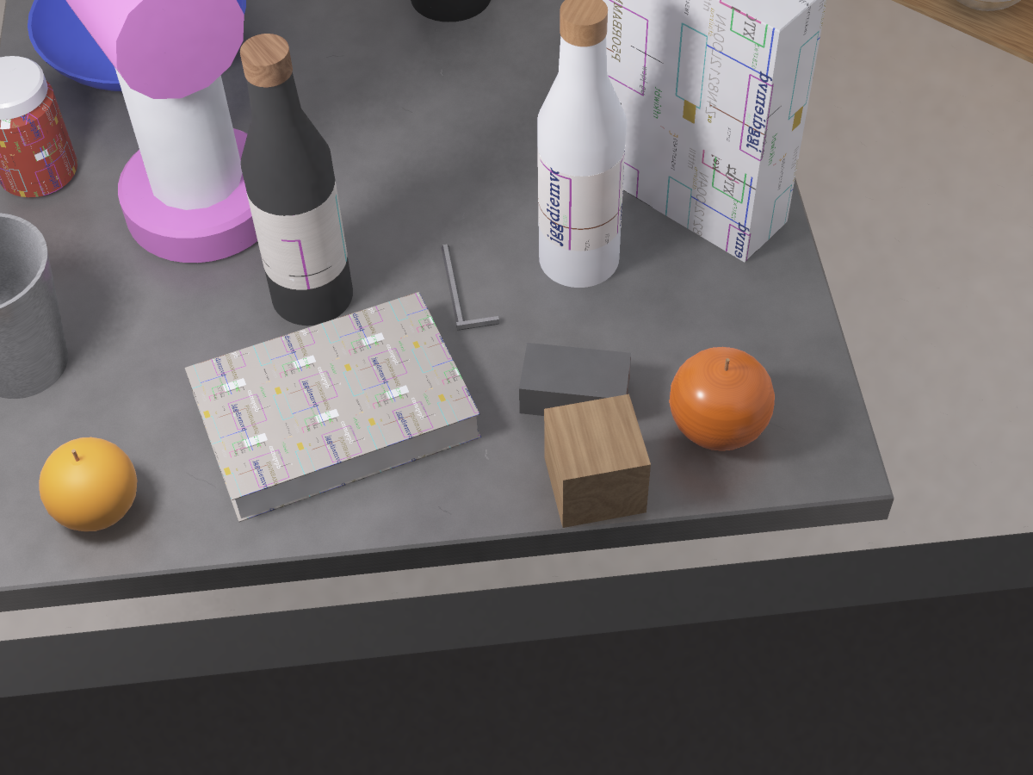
camera-to-book @ 331,405 distance ... 101.9 centimetres
camera-nearest of the hex key @ 457,299 and the cube @ 596,461 ... the cube
the bottle @ 292,192 depth from viewpoint ... 98.8 centimetres
the surface at 417,418 z distance from camera ... 101.1 centimetres
